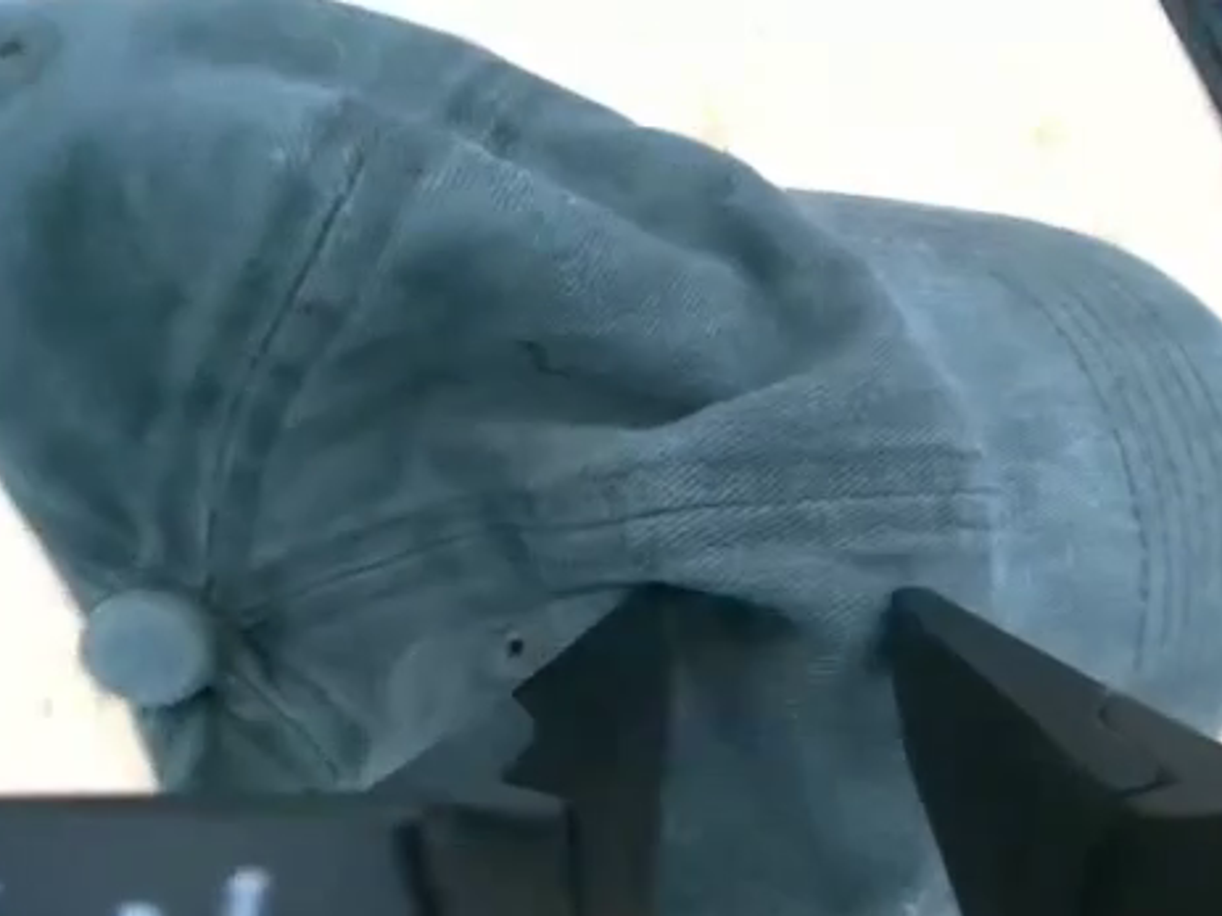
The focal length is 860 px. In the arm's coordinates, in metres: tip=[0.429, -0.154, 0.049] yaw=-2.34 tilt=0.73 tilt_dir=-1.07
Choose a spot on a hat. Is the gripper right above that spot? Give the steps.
Hat: pixel (423, 365)
Spot straight below the gripper: (787, 633)
Error right in the image ≈ -0.048 m
Error up in the image ≈ 0.032 m
Image right, in the arm's axes = (cos(yaw), sin(yaw)) = (cos(-2.34), sin(-2.34)) = (-0.696, -0.718)
Image up, in the arm's axes = (-sin(yaw), cos(yaw)) = (0.718, -0.696)
Move = error right * image right + error up * image up = -0.048 * (-0.696, -0.718) + 0.032 * (0.718, -0.696) = (0.056, 0.012) m
Goal = tip + move = (0.429, -0.154) + (0.056, 0.012) = (0.485, -0.142) m
Distance to move = sqrt(0.056^2 + 0.012^2) = 0.057 m
Lined up (within 0.02 m)? 0.057 >= 0.02, so no
